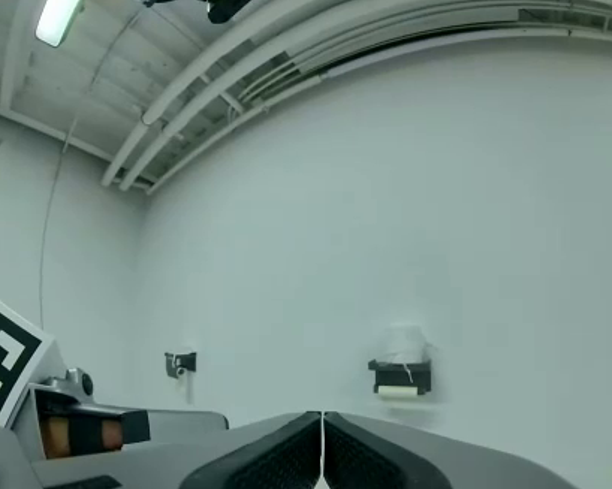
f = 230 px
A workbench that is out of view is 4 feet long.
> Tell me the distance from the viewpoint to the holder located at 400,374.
~47.2 cm.
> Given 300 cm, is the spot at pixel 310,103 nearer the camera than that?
Yes.
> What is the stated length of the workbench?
4 feet.
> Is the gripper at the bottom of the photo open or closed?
It appears closed.
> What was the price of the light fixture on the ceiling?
The photo cannot show that.
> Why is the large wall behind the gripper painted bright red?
The wall is not bright red; it is a pale, whitish colour.
